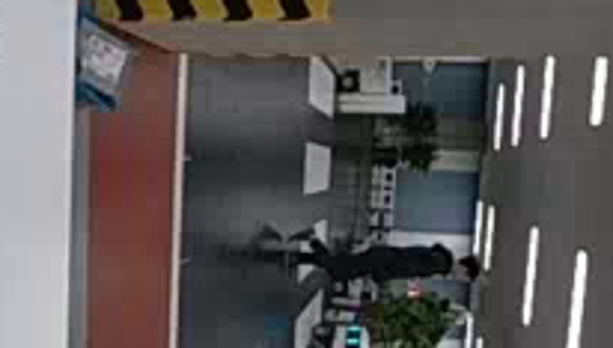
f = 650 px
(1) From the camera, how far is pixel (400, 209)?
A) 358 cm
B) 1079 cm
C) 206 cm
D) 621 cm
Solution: B
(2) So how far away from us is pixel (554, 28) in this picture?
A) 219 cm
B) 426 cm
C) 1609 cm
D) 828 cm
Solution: A
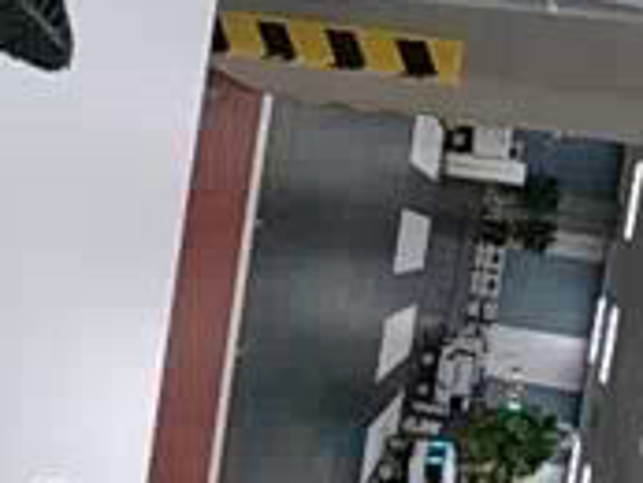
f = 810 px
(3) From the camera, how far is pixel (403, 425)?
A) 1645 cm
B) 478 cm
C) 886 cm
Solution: C
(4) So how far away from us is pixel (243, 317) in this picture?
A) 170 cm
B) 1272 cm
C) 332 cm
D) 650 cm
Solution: C
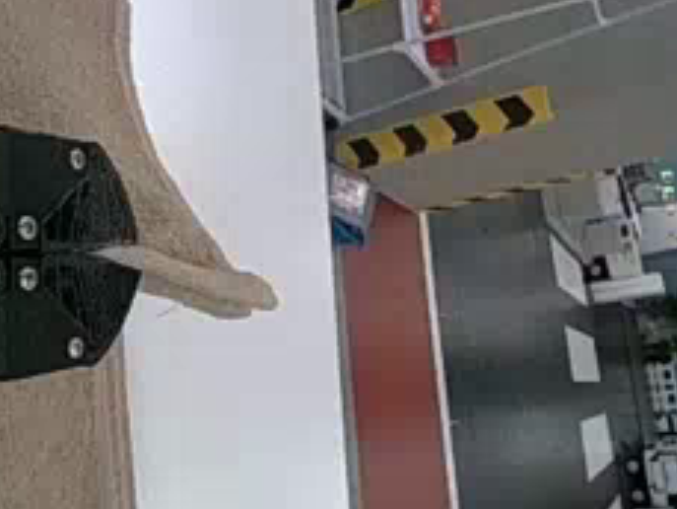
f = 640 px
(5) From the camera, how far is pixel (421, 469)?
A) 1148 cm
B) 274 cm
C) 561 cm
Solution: B
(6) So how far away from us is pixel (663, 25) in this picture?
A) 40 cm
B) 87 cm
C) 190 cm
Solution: C
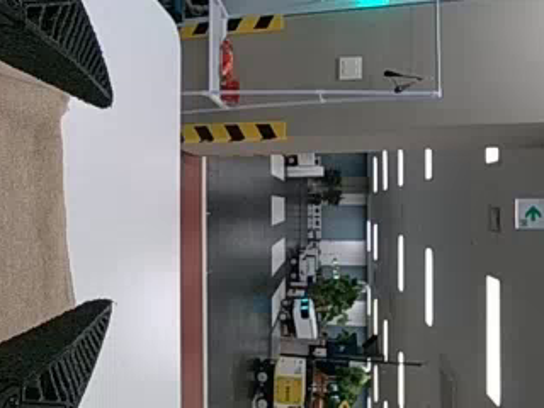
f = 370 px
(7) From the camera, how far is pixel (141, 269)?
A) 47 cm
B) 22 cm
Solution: A
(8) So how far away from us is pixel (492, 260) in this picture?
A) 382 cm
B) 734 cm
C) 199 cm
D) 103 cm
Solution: A
